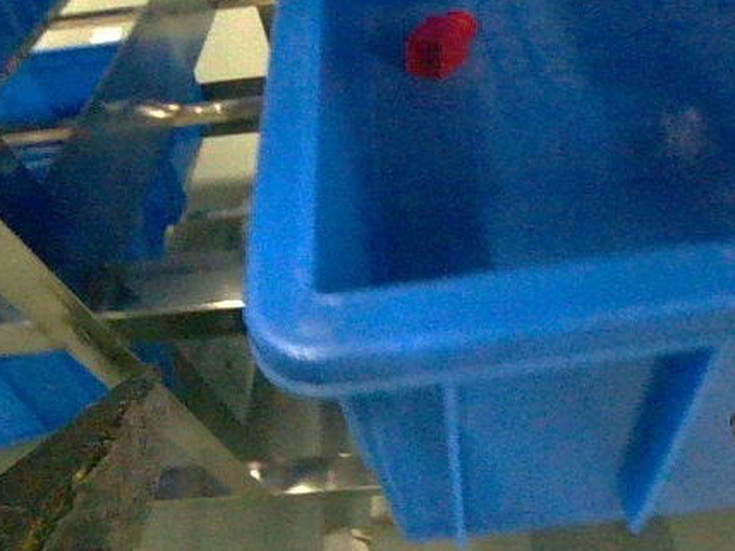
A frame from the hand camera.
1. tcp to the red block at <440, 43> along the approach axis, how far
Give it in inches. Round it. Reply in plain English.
Only counting the approach direction, the red block at <440, 43> is forward of the fingertip plane by 17 inches.
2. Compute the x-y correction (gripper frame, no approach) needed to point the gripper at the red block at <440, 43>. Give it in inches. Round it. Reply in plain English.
In the tool frame, pointing the fingers straight at the red block at <440, 43> calls for a shift of 1 inch to the right and 2 inches down.
